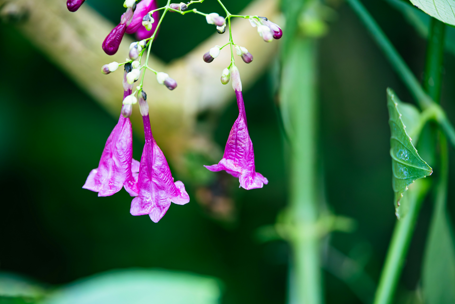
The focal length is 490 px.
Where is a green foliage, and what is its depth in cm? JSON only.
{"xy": [402, 151], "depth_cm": 12.9}
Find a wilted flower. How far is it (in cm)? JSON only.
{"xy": [240, 146], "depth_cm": 14.0}
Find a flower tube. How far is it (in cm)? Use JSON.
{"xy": [155, 177], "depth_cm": 13.8}
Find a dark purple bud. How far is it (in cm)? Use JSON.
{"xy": [113, 39], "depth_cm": 13.4}
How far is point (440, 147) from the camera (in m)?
0.167
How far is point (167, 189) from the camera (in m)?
0.137
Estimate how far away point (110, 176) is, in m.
0.137
